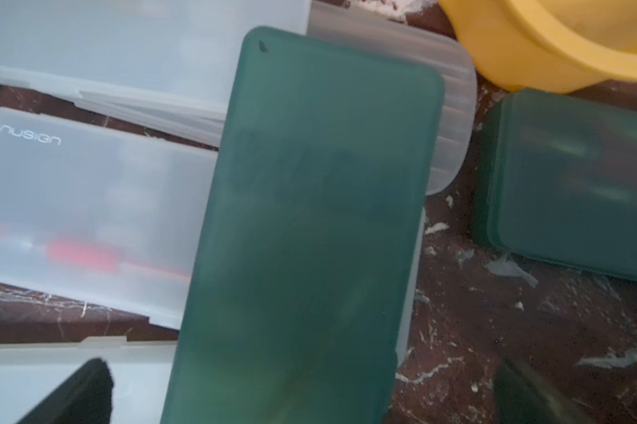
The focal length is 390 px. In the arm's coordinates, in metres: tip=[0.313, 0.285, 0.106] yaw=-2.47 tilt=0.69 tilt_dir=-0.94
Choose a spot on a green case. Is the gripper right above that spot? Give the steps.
Green case: at (284, 355)
Spot straight below the gripper: (299, 348)
Error right in the image ≈ -0.004 m
Error up in the image ≈ -0.002 m
Image right, in the arm's axes = (cos(yaw), sin(yaw)) = (cos(-2.47), sin(-2.47)) = (-0.783, -0.622)
Image up, in the arm's axes = (-sin(yaw), cos(yaw)) = (0.622, -0.783)
Move = error right × image right + error up × image up = -0.004 × (-0.783, -0.622) + (-0.002) × (0.622, -0.783) = (0.002, 0.004) m
Goal = tip + move = (0.313, 0.285) + (0.002, 0.004) = (0.315, 0.289) m
Length of the move = √(0.002² + 0.004²) = 0.004 m
Lined up (within 0.02 m)? 0.004 < 0.02, so yes
